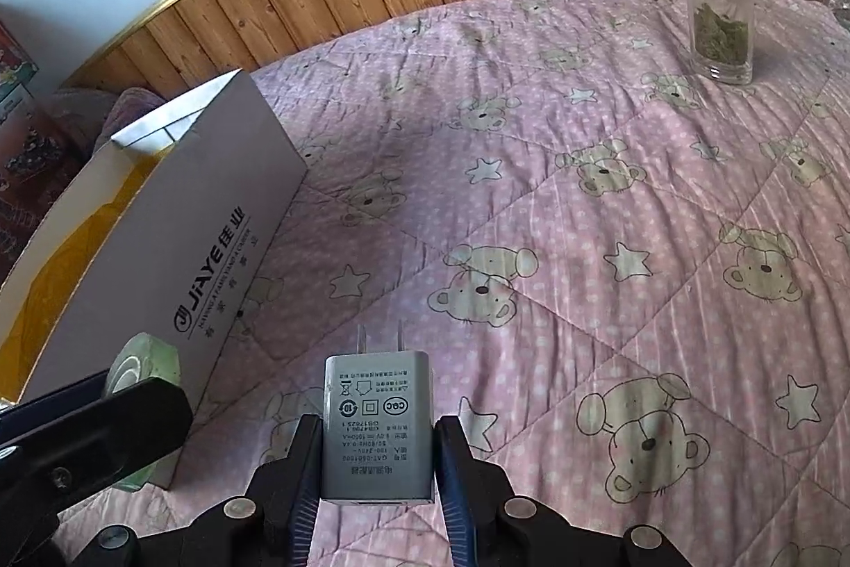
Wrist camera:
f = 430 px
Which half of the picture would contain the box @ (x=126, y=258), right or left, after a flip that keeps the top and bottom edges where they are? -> right
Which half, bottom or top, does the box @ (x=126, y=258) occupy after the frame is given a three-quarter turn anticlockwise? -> top
